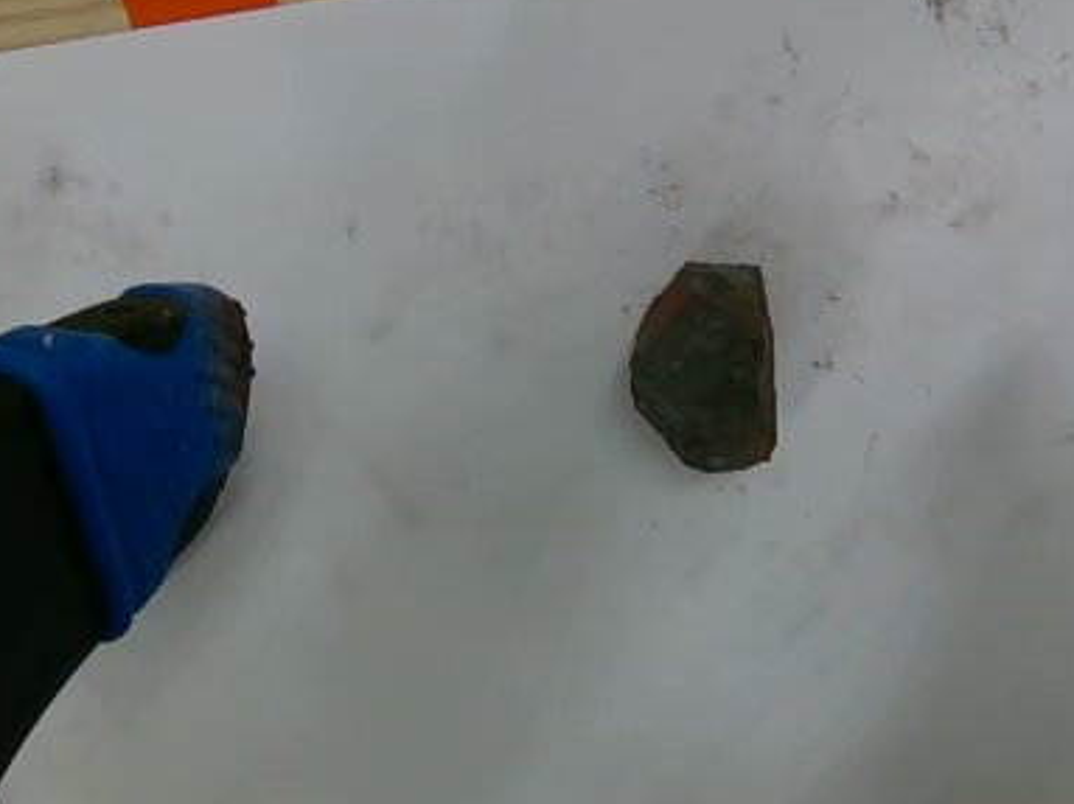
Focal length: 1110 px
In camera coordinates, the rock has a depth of 0.139 meters.
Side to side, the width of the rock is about 0.018 meters.
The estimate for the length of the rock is 0.029 meters.
